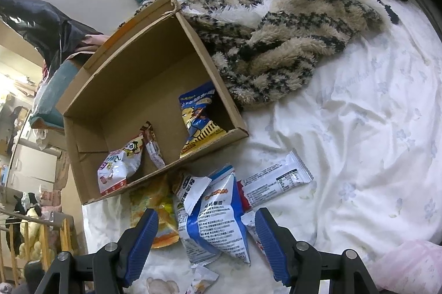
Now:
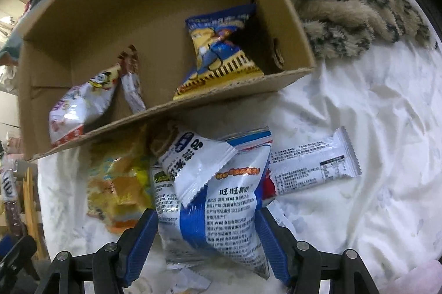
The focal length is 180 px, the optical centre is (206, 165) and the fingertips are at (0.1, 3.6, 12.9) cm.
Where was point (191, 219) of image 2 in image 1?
[192, 224]
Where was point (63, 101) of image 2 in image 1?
[106, 163]
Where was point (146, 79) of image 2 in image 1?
[161, 142]
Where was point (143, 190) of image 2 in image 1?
[169, 215]
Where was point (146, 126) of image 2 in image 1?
[167, 176]
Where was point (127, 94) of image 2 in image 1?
[151, 156]
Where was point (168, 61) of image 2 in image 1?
[174, 129]
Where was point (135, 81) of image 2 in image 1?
[155, 146]
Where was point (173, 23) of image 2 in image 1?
[171, 100]
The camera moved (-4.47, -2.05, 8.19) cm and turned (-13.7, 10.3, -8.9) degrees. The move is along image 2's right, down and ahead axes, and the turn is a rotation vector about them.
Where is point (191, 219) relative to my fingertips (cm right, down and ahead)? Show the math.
Match in image 1: (192, 224)
Lens distortion: small
Without the rotation = (192, 224) rotated by (13.7, -10.3, 8.9) degrees = (154, 175)
Disparity in y = 175 - 219 = -44 px
Pixels from centre = 175 - 165 = 10 px
Depth = (focal length * move down - pixels from centre * move ahead) / disparity = (180 * (-2.05) - 10 * 8.19) / (-44) = (-369 - 81.9) / (-44) = -450.9 / (-44) = 10.2 cm
Right of the camera = (x - centre x) * depth / focal length = (191 - 206) * 10.2 / 180 = -0.8 cm
Down from the camera = (y - centre y) * depth / focal length = (219 - 165) * 10.2 / 180 = 3.1 cm
Offset = (right, down, depth) - fingertips = (-0.8, 3.1, 10.2) - (0.1, 3.6, 12.9) = (-0.9, -0.5, -2.7) cm
Between the fingers? maybe
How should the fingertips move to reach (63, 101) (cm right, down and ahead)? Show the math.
Match in image 1: (106, 163)
Lens distortion: too large to triangulate
Depth by eye ≈ 15.4 cm
Right of the camera ≈ -17.1 cm
Down from the camera ≈ -7.6 cm
Offset = (right, down, depth) - fingertips = (-17.1, -7.6, 15.4) - (0.1, 3.6, 12.9) = (-17.2, -11.2, 2.5) cm
Between the fingers? no
